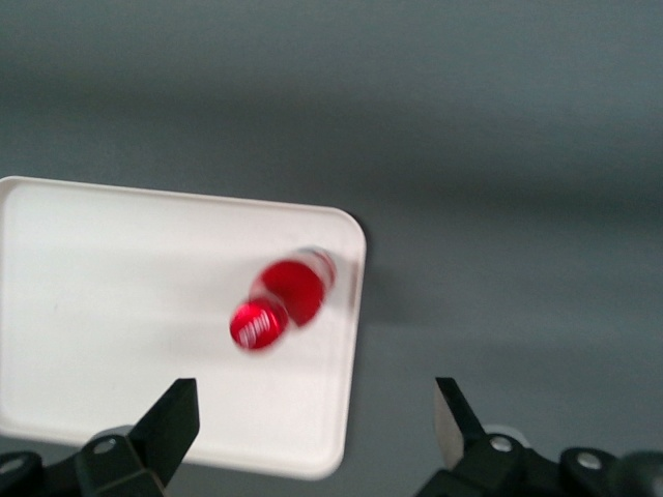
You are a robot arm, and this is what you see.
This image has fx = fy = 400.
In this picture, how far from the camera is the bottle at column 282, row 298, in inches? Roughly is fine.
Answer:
It's about 10 in away.
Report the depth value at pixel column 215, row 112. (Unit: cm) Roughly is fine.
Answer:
Roughly 39 cm from the viewpoint.
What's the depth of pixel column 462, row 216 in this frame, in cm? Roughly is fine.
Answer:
38 cm.
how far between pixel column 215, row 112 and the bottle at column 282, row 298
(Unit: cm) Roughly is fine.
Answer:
Roughly 23 cm.
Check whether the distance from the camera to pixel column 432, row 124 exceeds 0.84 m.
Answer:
No.
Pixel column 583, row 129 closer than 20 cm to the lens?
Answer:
No.
